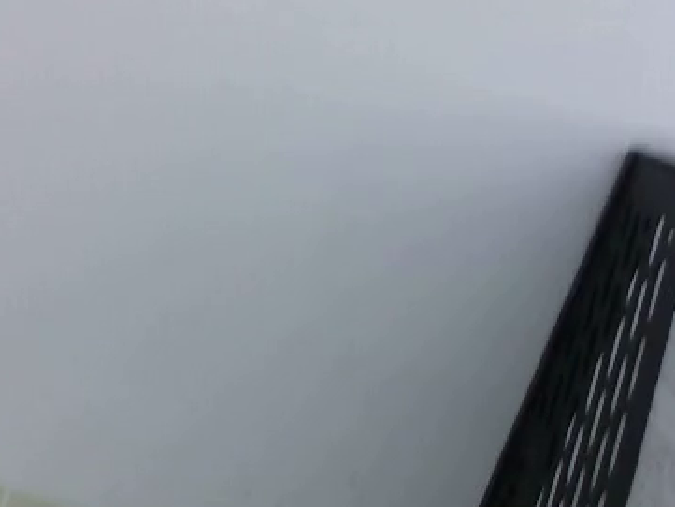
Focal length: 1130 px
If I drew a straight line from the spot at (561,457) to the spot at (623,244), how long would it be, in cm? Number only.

10.7

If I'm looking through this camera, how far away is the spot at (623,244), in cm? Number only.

55.6

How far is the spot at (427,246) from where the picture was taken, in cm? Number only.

58.5

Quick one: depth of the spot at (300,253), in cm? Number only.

57.9

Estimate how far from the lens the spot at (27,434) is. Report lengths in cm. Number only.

59.1

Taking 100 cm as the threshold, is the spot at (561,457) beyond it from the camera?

No.

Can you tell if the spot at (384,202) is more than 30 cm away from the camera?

Yes.

